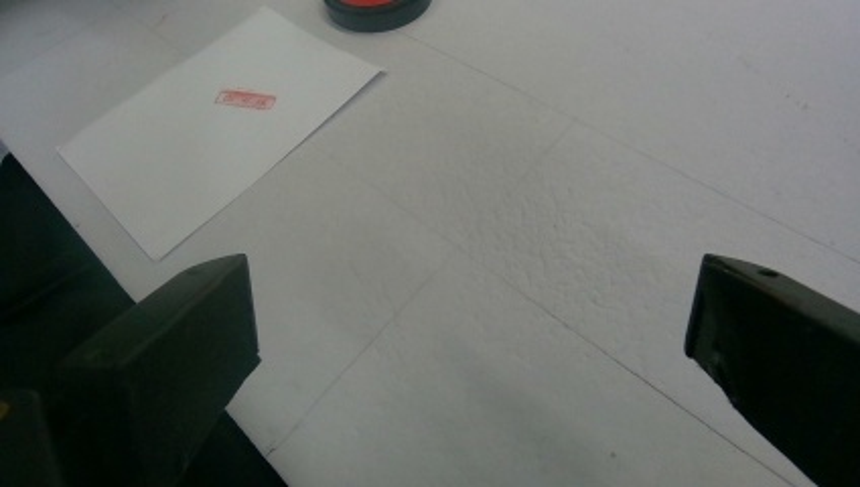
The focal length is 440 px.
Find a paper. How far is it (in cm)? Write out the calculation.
Pixel: (169, 157)
Edge pixels: (107, 205), (314, 38)
Span in the image = sqrt((314 - 107)^2 + (205 - 38)^2) = 266 px
True span: about 14.7 cm
Depth = focal length * true span / span in the image = 440 * 14.7 / 266 = 24.3 cm
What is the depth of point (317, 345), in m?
0.175
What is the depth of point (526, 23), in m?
0.257
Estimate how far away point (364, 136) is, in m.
0.225
